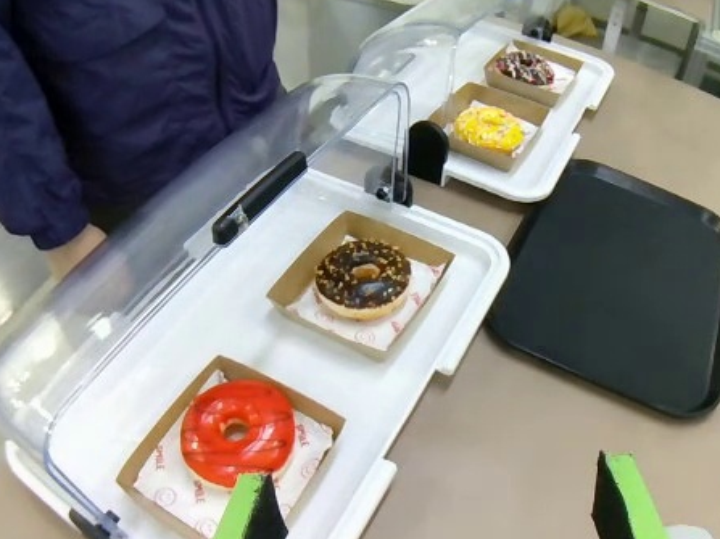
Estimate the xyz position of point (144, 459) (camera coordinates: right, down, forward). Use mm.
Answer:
(-179, 152, 439)

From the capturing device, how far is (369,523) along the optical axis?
1.390 feet

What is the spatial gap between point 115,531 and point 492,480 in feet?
0.978

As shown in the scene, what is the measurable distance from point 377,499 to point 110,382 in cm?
26.8

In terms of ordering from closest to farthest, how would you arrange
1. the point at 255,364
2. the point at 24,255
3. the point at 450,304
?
the point at 255,364
the point at 450,304
the point at 24,255

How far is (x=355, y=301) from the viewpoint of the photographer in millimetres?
536

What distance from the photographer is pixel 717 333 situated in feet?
1.817

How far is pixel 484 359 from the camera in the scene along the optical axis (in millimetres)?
531

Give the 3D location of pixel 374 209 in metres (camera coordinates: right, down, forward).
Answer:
(0.016, -0.066, 0.640)

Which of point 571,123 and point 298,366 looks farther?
point 571,123

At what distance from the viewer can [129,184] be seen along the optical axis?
649mm

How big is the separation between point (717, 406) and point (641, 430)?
9.8cm

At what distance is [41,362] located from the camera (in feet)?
1.027

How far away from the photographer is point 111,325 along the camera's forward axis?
0.318m

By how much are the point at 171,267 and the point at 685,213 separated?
645 millimetres

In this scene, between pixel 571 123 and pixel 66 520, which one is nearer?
pixel 66 520

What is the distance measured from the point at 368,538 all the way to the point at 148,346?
0.270 meters

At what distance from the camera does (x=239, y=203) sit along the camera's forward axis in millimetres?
360

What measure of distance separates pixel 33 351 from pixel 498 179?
0.556 metres

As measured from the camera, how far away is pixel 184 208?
0.381m

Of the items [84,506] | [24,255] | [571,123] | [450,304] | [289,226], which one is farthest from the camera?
[24,255]

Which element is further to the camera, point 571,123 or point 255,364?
point 571,123

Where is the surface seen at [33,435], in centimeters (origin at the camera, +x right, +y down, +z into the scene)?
(-18.6, 9.0, 28.5)
